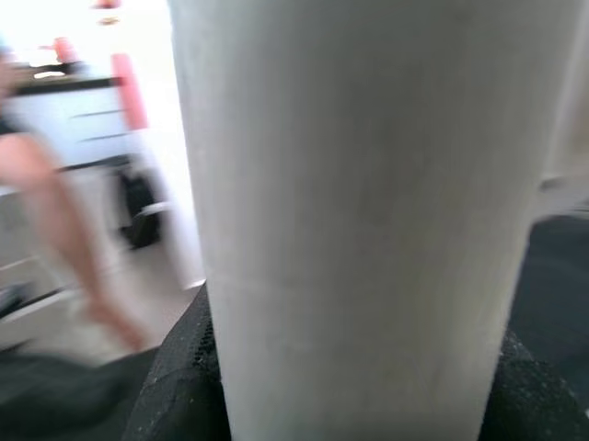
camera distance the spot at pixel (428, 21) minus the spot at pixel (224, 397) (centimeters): -2.1
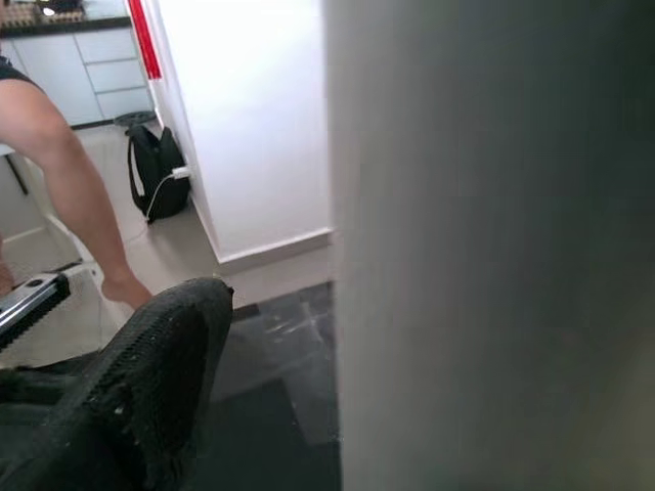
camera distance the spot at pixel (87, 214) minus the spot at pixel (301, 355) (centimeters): 69.2
